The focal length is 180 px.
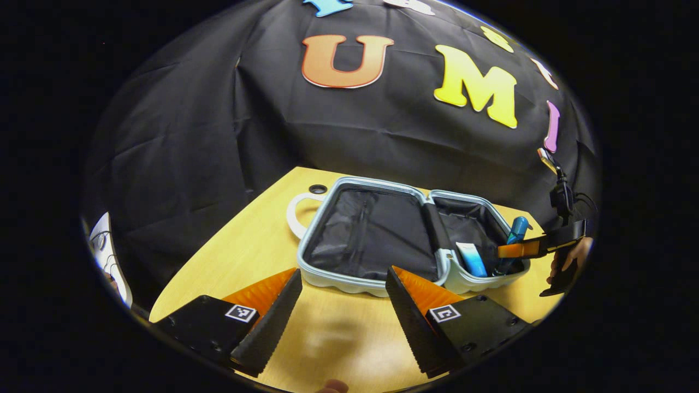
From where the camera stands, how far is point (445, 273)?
20.2 centimetres

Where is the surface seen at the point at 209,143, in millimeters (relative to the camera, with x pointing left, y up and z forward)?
(470, 215, 426)

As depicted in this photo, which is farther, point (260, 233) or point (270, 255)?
point (260, 233)

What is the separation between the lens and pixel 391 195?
410 mm

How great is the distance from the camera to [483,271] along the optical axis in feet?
0.754

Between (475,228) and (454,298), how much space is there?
1.361ft

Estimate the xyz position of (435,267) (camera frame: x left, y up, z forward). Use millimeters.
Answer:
(-135, -118, 226)

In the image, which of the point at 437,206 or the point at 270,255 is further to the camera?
the point at 437,206

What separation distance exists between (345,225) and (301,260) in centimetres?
12.0

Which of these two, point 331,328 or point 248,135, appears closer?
point 331,328

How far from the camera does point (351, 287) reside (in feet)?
0.681

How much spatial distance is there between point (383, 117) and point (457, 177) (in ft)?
1.146

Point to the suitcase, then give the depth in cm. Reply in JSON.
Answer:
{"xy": [377, 240], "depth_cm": 28.2}

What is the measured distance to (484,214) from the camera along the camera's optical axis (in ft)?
1.305

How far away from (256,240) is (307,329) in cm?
19.8

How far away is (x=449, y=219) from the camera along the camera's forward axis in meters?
0.411

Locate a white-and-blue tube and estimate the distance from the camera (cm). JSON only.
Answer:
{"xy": [471, 259], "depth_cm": 27.0}

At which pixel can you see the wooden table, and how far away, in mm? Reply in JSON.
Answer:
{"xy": [246, 256], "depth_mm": 245}

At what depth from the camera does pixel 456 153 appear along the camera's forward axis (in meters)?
0.483

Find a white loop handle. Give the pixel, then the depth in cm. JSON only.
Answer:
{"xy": [291, 213], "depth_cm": 29.6}

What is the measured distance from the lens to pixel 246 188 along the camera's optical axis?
0.622 metres
